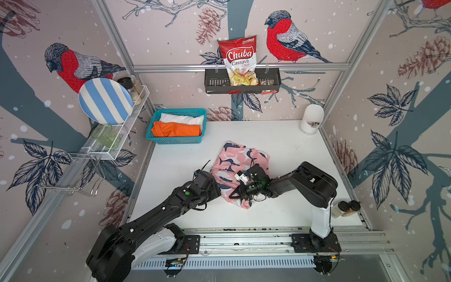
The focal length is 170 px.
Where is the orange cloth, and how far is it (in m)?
(159, 128), 1.081 m
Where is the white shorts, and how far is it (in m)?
(198, 121), 1.139 m
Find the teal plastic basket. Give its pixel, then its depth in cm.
(181, 126), 111.8 cm
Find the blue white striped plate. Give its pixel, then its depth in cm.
(106, 101), 74.3 cm
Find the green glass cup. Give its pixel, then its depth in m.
(104, 133), 0.720 m
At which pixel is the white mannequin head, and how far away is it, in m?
(314, 113), 1.121 m
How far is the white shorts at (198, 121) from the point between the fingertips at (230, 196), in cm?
53.1
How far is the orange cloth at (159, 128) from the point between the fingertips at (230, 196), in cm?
60.9
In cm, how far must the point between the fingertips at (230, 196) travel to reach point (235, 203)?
5.0
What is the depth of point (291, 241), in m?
0.769
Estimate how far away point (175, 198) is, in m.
0.568
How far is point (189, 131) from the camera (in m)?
1.088
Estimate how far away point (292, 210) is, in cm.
84.5
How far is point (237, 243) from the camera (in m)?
0.768
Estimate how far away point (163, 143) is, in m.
1.095
